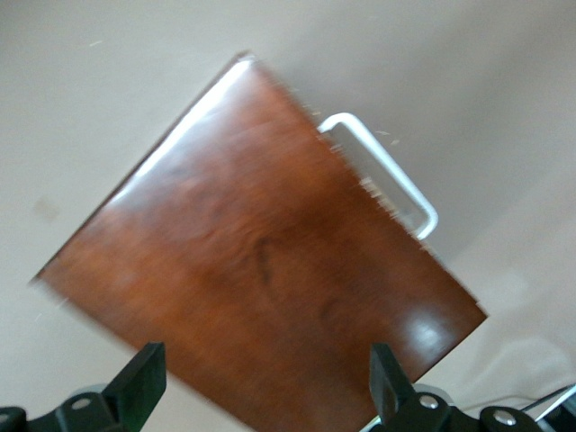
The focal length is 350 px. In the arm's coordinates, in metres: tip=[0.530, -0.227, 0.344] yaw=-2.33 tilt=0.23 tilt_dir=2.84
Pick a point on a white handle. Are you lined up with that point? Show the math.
White handle: pixel (345, 119)
Going straight down, the gripper lands at: (260, 243)
Gap right in the picture: about 0.127 m
Gap up in the picture: about 0.099 m
Picture right, in the arm's axes = (cos(yaw), sin(yaw)) = (cos(-2.33), sin(-2.33)) = (-0.688, -0.725)
Picture up, in the arm's axes = (-sin(yaw), cos(yaw)) = (0.725, -0.688)
Move = gap right * picture right + gap up * picture up = 0.127 * (-0.688, -0.725) + 0.099 * (0.725, -0.688) = (-0.016, -0.160) m
New position = tip + move = (0.530, -0.227) + (-0.016, -0.160) = (0.514, -0.387) m
Length of the move = sqrt((-0.016)^2 + (-0.160)^2) = 0.161 m
Lined up (within 0.02 m)? 0.161 >= 0.02, so no
